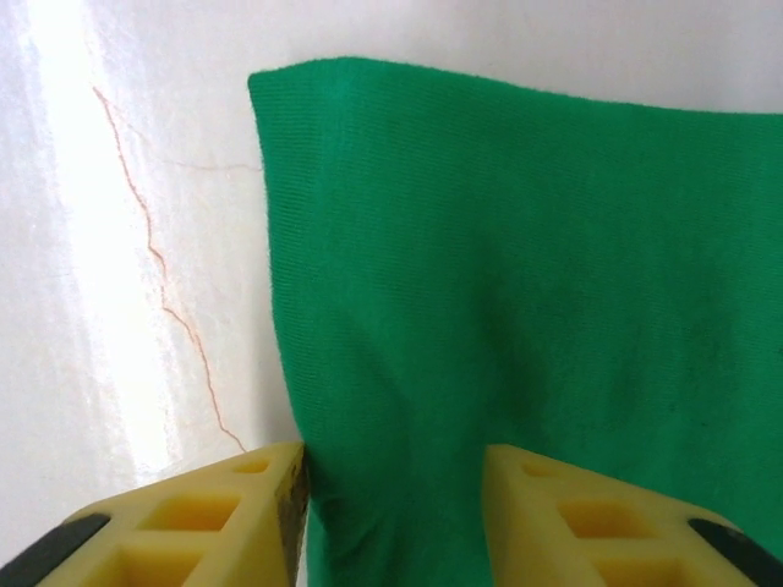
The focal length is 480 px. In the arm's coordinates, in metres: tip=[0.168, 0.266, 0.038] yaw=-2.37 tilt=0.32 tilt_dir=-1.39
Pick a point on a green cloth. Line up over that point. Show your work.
Green cloth: at (514, 270)
Spot straight below the gripper: (385, 433)
Gap right in the image: about 0.032 m
Gap up in the image: about 0.034 m
Image right, in the arm's axes = (cos(yaw), sin(yaw)) = (cos(-2.37), sin(-2.37)) = (-0.717, -0.697)
Image up, in the arm's axes = (-sin(yaw), cos(yaw)) = (0.697, -0.717)
Move = gap right * image right + gap up * image up = 0.032 * (-0.717, -0.697) + 0.034 * (0.697, -0.717) = (0.001, -0.047) m
Goal = tip + move = (0.168, 0.266) + (0.001, -0.047) = (0.169, 0.219) m
Length of the move = sqrt(0.001^2 + (-0.047)^2) = 0.047 m
Lined up already (within 0.02 m)? 0.047 >= 0.02, so no
